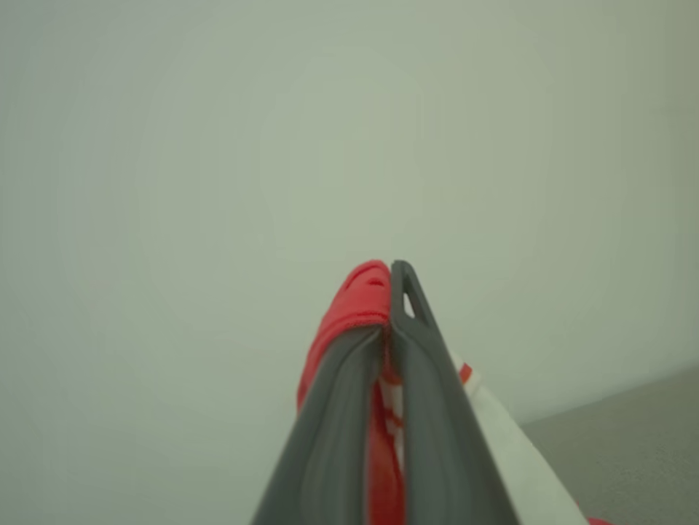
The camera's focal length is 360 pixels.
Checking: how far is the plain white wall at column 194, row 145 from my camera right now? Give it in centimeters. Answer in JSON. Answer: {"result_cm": 47.9}
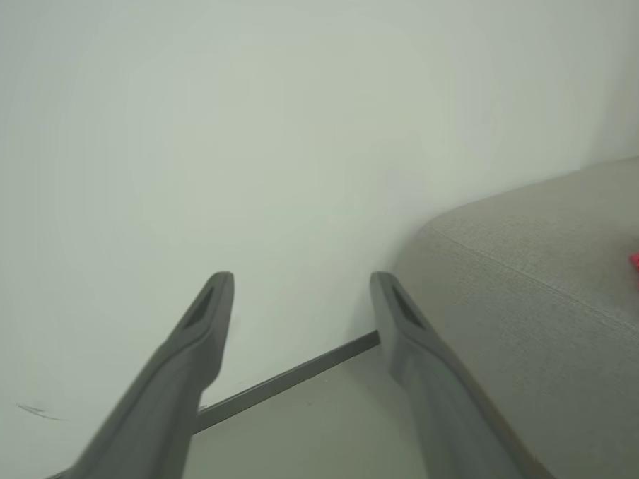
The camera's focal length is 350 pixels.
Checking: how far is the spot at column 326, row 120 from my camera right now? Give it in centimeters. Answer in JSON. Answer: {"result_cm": 45.7}
